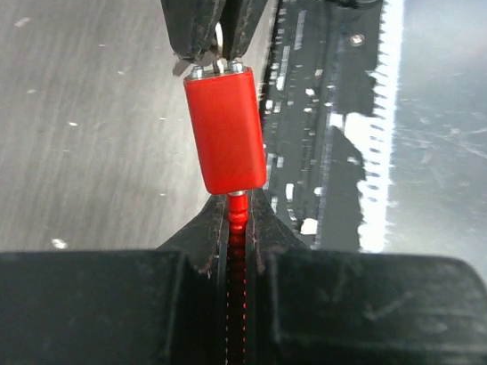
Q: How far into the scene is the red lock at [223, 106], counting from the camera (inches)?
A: 3.3 in
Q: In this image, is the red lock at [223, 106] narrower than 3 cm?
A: yes
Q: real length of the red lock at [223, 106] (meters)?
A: 0.030 m
